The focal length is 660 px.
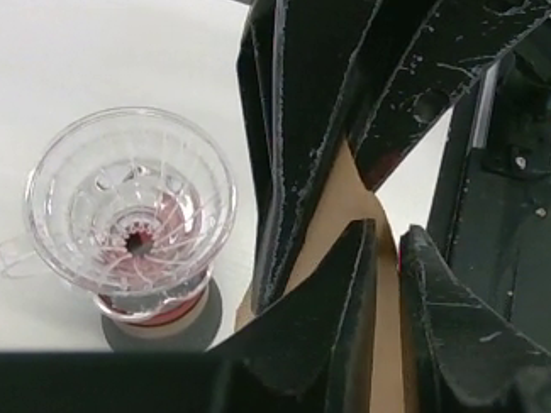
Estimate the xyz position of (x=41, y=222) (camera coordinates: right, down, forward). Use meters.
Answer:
(-0.116, 0.007, 0.355)

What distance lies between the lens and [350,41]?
0.13 meters

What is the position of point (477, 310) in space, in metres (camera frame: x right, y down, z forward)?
(0.029, 0.015, 0.092)

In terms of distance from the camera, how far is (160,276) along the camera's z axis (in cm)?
36.8

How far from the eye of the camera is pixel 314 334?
87mm

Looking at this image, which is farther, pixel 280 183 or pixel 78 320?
pixel 78 320

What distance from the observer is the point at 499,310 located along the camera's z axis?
1.855 ft

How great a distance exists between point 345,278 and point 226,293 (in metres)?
0.46

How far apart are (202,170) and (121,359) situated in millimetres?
349

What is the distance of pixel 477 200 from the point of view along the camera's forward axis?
607 mm

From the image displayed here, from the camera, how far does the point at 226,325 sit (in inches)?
21.58

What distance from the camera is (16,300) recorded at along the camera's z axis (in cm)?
54.9

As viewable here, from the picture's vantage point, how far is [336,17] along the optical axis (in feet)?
0.42

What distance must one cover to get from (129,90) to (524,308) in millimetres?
408

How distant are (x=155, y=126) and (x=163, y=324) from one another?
5.41 inches

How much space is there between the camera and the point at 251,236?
1.904 feet

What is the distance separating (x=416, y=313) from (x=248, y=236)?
1.598 ft

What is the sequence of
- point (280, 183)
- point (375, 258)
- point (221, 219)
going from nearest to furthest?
point (375, 258) → point (280, 183) → point (221, 219)

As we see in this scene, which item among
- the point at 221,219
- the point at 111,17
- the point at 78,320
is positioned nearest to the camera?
the point at 221,219

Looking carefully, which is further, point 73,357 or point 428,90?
point 428,90

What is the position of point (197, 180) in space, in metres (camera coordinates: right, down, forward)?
(-0.043, -0.015, 0.388)

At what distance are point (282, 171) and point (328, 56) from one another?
3.2 centimetres

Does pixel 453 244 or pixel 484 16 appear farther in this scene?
pixel 453 244
